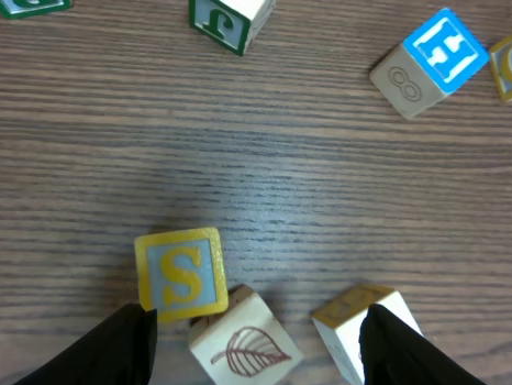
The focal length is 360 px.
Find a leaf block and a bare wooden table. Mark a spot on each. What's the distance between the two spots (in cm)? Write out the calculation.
Leaf block: at (244, 351), depth ~ 12.4 cm
Bare wooden table: at (277, 165), depth ~ 16.7 cm
Gap across the image ~ 7.0 cm
Depth gap = 16.7 - 12.4 = 4.3 cm
Straight-line distance = sqrt(gap across the image**2 + depth gap**2) = sqrt(7.0**2 + 4.3**2) = 8.2 cm
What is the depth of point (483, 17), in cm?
19.4
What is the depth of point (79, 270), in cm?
14.9
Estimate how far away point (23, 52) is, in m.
0.158
